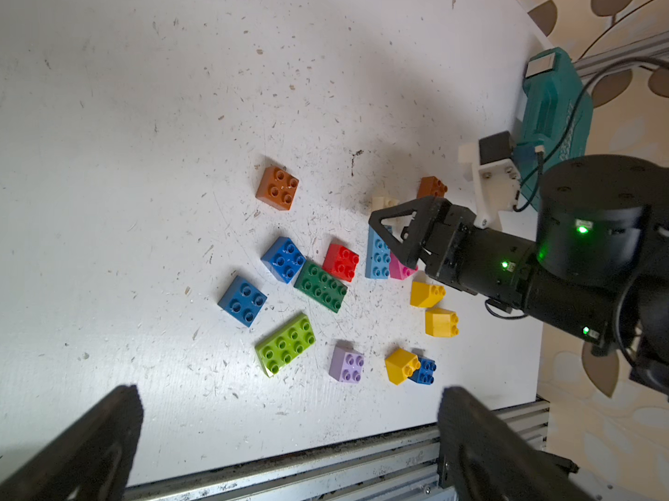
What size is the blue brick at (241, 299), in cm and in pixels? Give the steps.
Physical size ≈ 3.6 cm
Edges: (226, 289), (259, 312)
Size in the image = √((259 − 226)² + (312 − 289)²) = 40 px
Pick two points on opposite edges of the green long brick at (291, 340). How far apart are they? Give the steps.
Physical size ≈ 6.2 cm
Edges: (261, 363), (311, 325)
Size in the image = √((311 − 261)² + (363 − 325)²) = 63 px
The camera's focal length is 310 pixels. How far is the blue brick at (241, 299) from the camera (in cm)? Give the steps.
Distance from the camera = focal length × physical size / size in the image = 310 × 3.6 / 40 = 27.9 cm
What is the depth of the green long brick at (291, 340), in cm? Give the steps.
Distance from the camera = focal length × physical size / size in the image = 310 × 6.2 / 63 = 30.5 cm
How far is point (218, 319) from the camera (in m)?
0.291
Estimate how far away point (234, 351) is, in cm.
30.0
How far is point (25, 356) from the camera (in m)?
0.219
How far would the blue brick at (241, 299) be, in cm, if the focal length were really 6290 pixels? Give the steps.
Distance from the camera = focal length × physical size / size in the image = 6290 × 3.6 / 40 = 566.1 cm
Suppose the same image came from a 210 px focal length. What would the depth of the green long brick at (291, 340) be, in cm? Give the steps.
Distance from the camera = focal length × physical size / size in the image = 210 × 6.2 / 63 = 20.7 cm
